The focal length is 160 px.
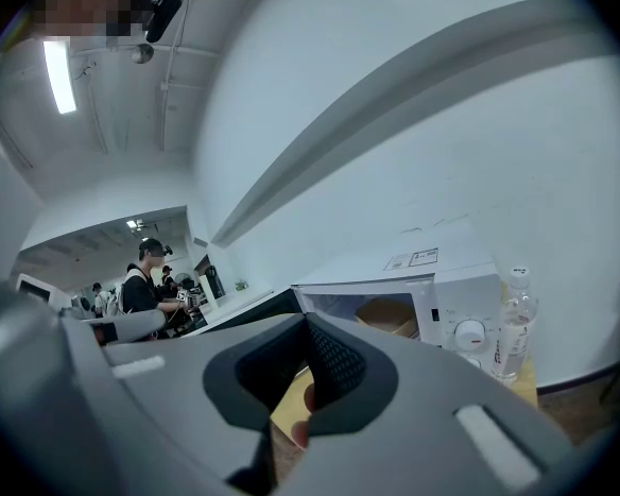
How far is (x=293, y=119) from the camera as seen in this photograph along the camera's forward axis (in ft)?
1.711

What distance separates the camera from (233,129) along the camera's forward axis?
85.1 centimetres

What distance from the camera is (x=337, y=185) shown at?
672mm

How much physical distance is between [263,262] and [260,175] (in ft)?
2.660

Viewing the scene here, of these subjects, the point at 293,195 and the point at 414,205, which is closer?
the point at 414,205

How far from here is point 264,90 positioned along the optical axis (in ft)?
1.833

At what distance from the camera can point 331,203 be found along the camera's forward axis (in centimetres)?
72.4

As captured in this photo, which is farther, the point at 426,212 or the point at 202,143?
the point at 202,143

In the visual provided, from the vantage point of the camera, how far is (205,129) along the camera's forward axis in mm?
1224

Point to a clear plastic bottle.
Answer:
(515, 330)

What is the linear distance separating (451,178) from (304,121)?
0.543 m

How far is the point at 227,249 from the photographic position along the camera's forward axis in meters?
2.005

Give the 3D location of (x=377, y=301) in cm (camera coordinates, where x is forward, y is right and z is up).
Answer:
(46.2, 20.6, -16.4)

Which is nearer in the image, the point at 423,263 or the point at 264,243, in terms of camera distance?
the point at 423,263

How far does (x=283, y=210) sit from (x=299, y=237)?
199 mm

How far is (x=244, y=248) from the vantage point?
5.233 feet

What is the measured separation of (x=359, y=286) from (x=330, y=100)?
21.95 inches

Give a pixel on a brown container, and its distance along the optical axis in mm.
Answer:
[384, 312], 395 mm

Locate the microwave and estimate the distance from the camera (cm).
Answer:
(452, 288), 15.4 cm

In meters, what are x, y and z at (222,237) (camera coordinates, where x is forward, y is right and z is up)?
(1.970, -1.163, 0.132)
